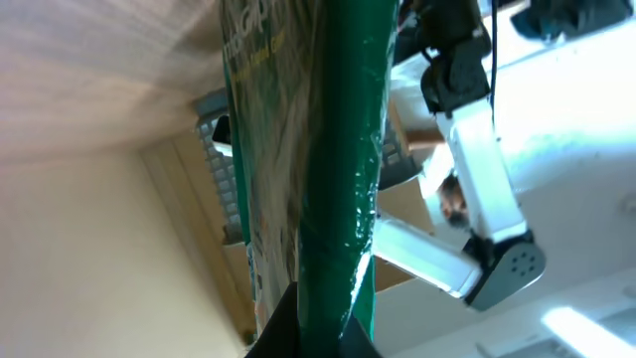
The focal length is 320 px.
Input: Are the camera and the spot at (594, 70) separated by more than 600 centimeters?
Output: Nope
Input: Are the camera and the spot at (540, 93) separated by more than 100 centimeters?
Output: Yep
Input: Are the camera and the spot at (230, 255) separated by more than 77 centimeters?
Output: Yep
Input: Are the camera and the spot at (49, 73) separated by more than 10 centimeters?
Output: Yep
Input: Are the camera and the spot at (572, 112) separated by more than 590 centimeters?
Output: Nope
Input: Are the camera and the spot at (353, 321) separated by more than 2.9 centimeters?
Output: Yep
